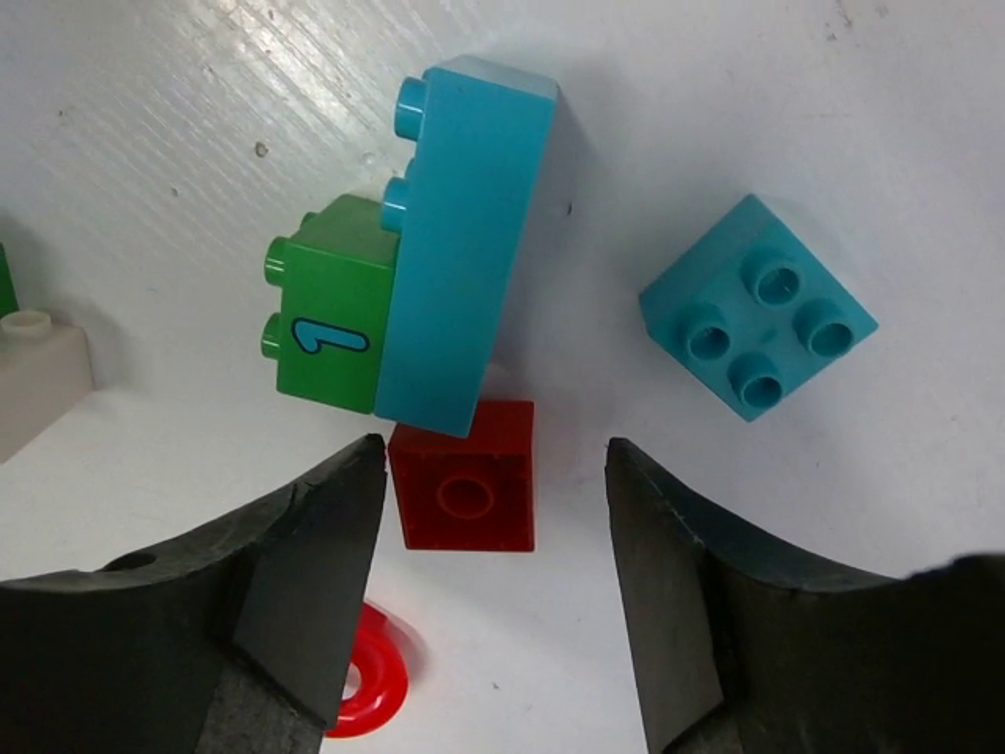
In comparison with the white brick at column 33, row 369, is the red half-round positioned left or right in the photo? right
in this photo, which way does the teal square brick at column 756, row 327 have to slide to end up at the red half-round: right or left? left
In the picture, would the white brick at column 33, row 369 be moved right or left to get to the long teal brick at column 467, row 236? right
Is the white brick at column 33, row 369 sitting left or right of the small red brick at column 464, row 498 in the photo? left
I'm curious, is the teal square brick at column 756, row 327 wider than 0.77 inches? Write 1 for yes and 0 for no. 1
